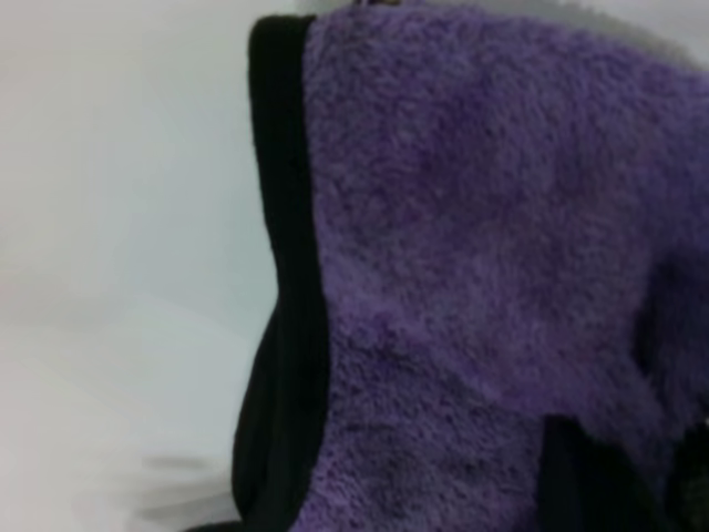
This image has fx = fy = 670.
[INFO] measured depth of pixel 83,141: 4.8 inches
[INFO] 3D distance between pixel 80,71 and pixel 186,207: 1.1 inches
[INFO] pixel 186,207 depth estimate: 4.9 inches
